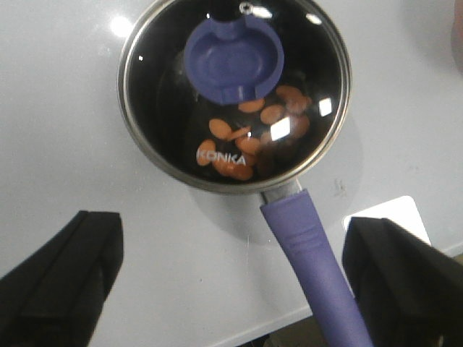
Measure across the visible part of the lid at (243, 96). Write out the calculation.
True size ≈ 16.7 cm
Edges: (119, 96), (348, 96)
Size in the image = 348 - 119 = 229 px
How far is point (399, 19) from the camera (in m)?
0.35
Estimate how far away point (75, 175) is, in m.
0.34
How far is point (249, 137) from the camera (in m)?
0.33
